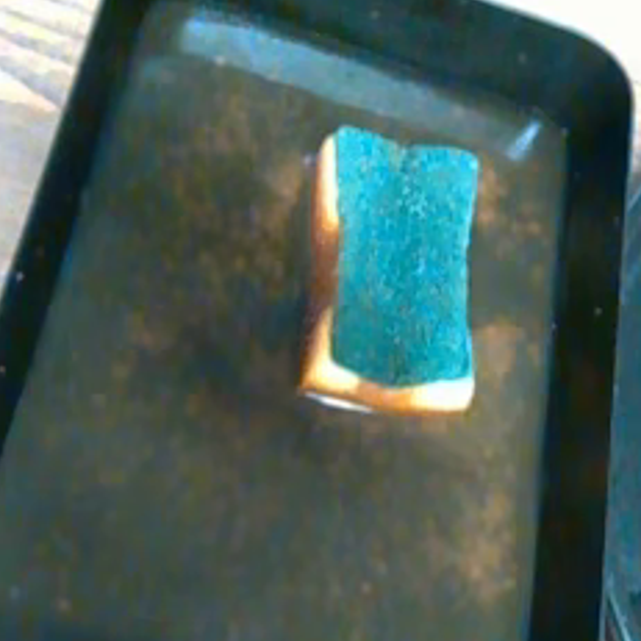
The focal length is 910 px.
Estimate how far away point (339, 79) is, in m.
0.339
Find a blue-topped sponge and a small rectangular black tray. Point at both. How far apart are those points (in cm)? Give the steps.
Blue-topped sponge: pixel (389, 351), depth ≈ 28.1 cm
Small rectangular black tray: pixel (242, 570), depth ≈ 27.4 cm
Offset across the image ≈ 8.1 cm
Depth offset = 28.1 − 27.4 = 0.7 cm
Total distance = √(offset across the image² + depth offset²) = √(8.1² + 0.7²) = 8.1 cm
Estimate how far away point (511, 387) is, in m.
0.319
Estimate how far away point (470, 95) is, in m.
0.350
